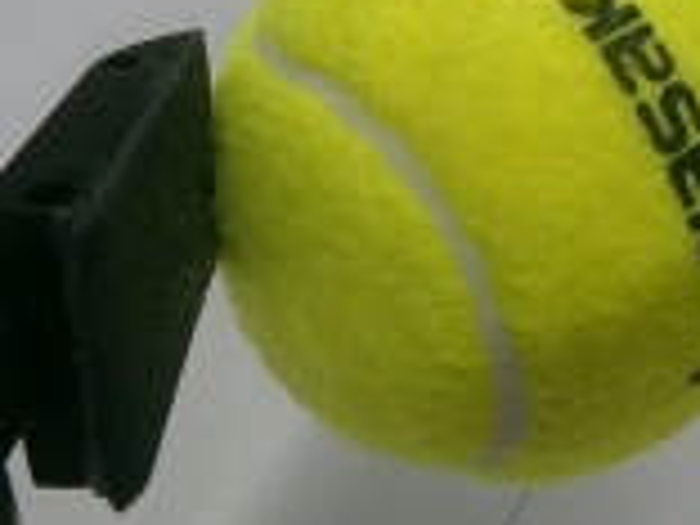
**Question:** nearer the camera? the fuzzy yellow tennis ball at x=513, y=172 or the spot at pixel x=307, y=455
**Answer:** fuzzy yellow tennis ball at x=513, y=172

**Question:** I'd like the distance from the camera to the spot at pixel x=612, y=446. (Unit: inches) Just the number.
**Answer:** 3.5

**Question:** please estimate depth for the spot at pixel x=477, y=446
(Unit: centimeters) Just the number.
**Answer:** 9.0

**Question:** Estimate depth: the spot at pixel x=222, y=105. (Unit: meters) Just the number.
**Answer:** 0.098

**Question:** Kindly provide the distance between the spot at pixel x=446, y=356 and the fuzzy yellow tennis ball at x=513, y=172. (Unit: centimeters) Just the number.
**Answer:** 1.7

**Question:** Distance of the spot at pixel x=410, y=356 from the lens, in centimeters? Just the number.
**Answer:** 8.4

